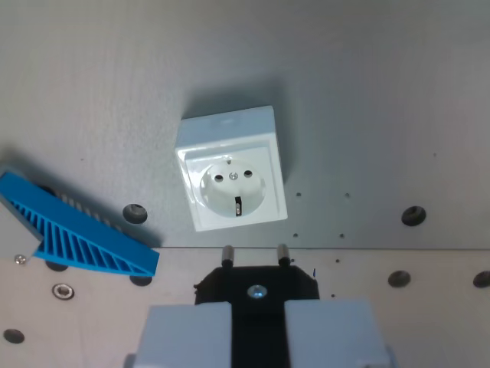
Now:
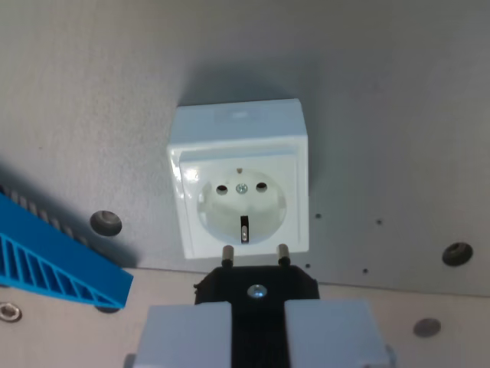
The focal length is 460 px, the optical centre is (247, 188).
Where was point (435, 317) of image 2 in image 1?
[404, 269]
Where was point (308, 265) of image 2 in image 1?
[295, 235]
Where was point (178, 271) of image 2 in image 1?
[194, 248]
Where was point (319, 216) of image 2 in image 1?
[299, 194]
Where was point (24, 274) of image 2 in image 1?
[77, 255]
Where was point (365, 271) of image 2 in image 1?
[341, 235]
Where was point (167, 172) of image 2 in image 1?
[177, 169]
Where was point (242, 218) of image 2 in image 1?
[236, 198]
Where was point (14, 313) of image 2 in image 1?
[68, 292]
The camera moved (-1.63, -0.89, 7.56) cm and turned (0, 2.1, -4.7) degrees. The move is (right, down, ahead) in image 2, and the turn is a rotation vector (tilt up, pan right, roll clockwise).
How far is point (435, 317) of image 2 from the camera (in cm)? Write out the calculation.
Match in image 1: (404, 269)
Lens distortion: small
With the camera's turn undone = (404, 269) rotated by (0, -2.1, 4.7) degrees = (378, 280)
Disparity in x = 378 − 435 = -57 px
Pixels from centre = 378 − 247 = 131 px
Depth = (focal length × move right − pixels from centre × move ahead) ÷ disparity = (460 × (-1.63) − 131 × 7.56) ÷ (-57) = (-749.8 − 990.36) ÷ (-57) = -1740.16 ÷ (-57) = 30.5 cm
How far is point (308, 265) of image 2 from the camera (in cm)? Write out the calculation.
Match in image 1: (295, 235)
Lens distortion: small
With the camera's turn undone = (295, 235) rotated by (0, -2.1, 4.7) degrees = (274, 238)
Disparity in x = 274 − 308 = -34 px
Pixels from centre = 274 − 247 = 27 px
Depth = (focal length × move right − pixels from centre × move ahead) ÷ disparity = (460 × (-1.63) − 27 × 7.56) ÷ (-34) = (-749.8 − 204.12) ÷ (-34) = -953.92 ÷ (-34) = 28.1 cm
